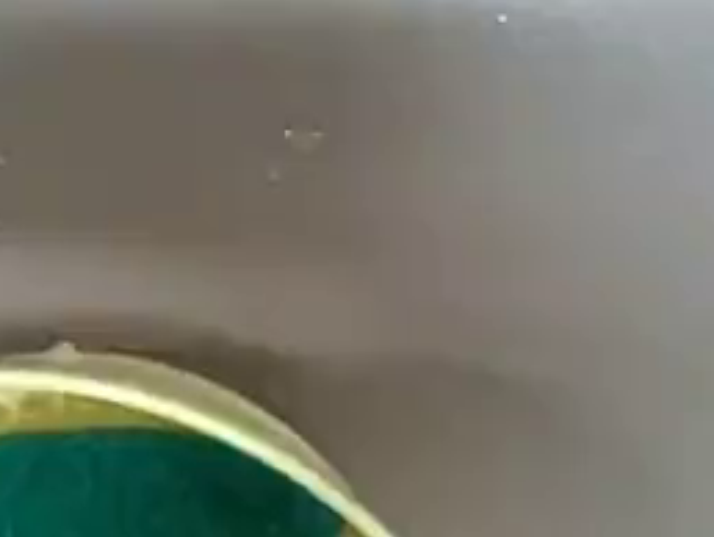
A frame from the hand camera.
What's the range from the camera to the surface at (98, 253)?
[A] 0.311 m [B] 0.077 m [C] 0.155 m
[C]

At what distance from the camera does the surface at (76, 17) appear?
[A] 0.258 m [B] 0.148 m
[B]

Compute the depth of the surface at (502, 491) in camera coordinates.
[A] 0.117 m [B] 0.166 m
[B]

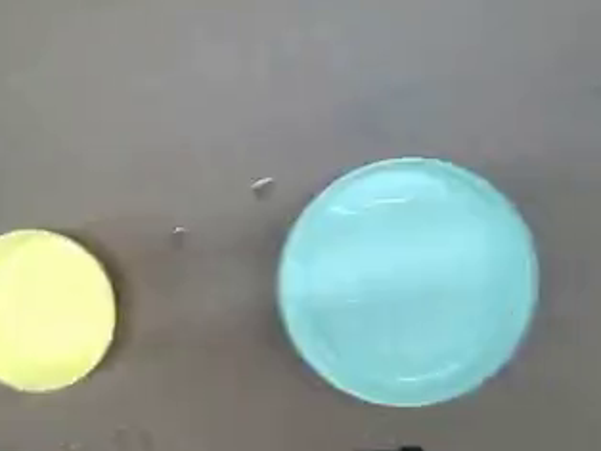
What's the range from the camera to the surface at (50, 151)?
[A] 0.549 m [B] 0.114 m [C] 0.250 m [D] 0.052 m
[A]

At what distance from the camera does the surface at (376, 218) appear?
[A] 0.340 m [B] 0.552 m
[B]

Compute the depth of the surface at (173, 0) in camera coordinates.
[A] 0.533 m [B] 0.350 m
[A]

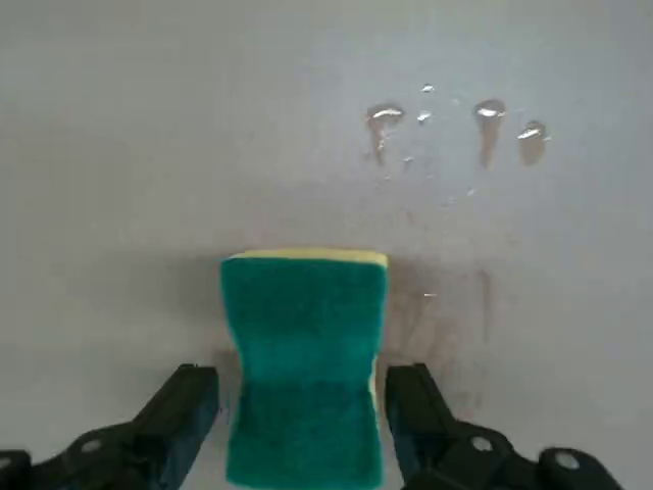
What's the range from the camera to the sponge at (307, 356)?
[A] 0.157 m [B] 0.082 m [C] 0.022 m [D] 0.043 m
[A]

At what distance from the camera does the surface at (608, 183) appear?
[A] 0.168 m [B] 0.102 m
[A]

Compute the depth of the surface at (502, 84) in camera coordinates.
[A] 0.280 m [B] 0.167 m
[B]

